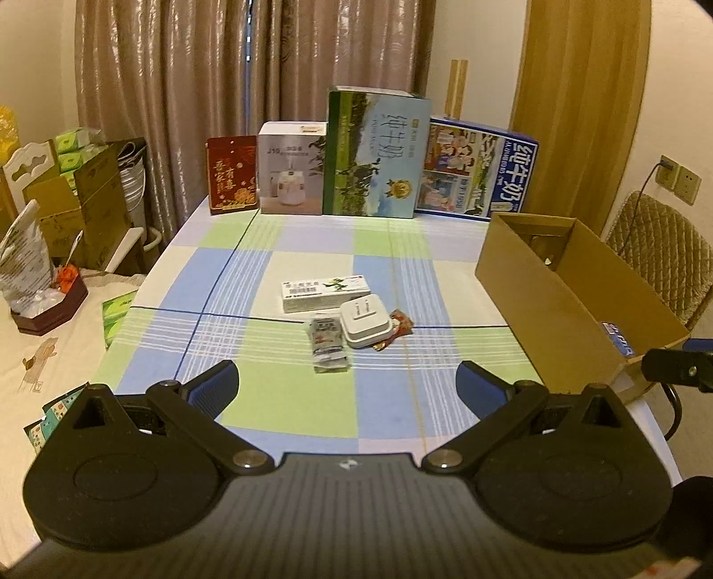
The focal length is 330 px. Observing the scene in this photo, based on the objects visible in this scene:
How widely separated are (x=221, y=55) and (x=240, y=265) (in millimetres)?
1224

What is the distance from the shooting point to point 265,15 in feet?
3.48

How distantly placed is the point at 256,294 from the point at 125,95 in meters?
1.55

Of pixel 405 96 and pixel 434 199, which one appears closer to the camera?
pixel 405 96

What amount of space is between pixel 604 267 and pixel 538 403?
567 mm

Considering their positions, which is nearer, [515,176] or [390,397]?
[390,397]

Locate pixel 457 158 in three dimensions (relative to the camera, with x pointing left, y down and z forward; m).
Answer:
(-0.241, -0.274, 0.675)

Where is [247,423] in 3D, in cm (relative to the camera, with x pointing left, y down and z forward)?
(10.8, 15.1, 32.4)

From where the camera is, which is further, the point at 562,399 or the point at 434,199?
the point at 434,199

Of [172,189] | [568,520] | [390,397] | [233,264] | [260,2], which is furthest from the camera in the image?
[172,189]

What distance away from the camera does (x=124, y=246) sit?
114.9cm

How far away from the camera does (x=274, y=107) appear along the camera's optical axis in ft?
4.39

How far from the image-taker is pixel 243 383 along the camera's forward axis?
36.6 cm

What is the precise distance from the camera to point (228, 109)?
133.6 centimetres

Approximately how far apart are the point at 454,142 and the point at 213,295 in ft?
1.87

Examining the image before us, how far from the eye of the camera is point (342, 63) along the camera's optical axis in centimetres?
123.2

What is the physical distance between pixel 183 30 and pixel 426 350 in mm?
1625

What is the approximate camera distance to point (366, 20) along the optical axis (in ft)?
3.76

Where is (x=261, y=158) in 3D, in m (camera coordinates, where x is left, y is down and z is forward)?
(0.173, -0.247, 0.618)

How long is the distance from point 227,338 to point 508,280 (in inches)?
16.34

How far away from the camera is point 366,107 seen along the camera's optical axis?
56.6 cm

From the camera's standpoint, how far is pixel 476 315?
1.616 ft

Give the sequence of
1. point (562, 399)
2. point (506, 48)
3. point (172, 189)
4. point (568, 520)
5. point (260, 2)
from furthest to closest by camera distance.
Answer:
point (172, 189) → point (260, 2) → point (506, 48) → point (562, 399) → point (568, 520)
